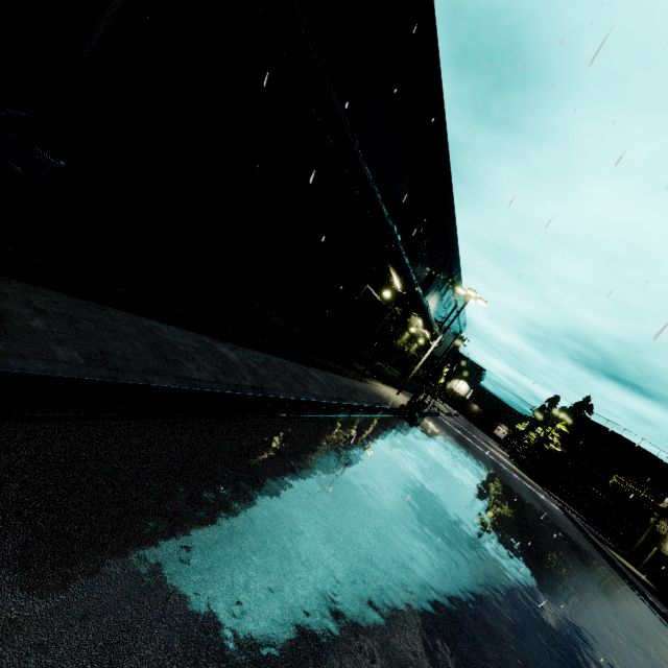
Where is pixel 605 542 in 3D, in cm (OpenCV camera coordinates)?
(2590, 1983, 3181)

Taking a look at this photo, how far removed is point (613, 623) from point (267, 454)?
12625 mm

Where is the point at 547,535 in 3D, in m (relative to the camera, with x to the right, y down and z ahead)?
(10.33, 9.78, 16.17)

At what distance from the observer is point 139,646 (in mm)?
2281

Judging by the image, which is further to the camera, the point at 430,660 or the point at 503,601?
the point at 503,601

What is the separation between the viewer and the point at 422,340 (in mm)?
30484

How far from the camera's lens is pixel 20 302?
4.45m

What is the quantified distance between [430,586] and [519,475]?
41.9 metres

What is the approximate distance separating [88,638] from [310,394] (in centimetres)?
768

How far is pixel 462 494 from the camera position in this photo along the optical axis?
1244 cm

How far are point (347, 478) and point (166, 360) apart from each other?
422 centimetres

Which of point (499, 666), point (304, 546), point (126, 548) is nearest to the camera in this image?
point (126, 548)

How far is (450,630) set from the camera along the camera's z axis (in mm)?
4664

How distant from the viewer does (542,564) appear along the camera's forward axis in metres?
11.0

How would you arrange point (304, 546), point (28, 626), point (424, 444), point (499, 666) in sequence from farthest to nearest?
point (424, 444)
point (499, 666)
point (304, 546)
point (28, 626)

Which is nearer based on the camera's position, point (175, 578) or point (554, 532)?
point (175, 578)

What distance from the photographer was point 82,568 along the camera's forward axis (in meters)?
2.47

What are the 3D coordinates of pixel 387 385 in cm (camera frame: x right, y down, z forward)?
(462, 444, 2869)

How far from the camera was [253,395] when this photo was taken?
6855mm

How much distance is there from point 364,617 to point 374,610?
0.25 meters

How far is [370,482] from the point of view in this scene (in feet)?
24.8

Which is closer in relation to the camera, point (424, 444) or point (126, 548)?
point (126, 548)

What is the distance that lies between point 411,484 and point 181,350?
7118mm
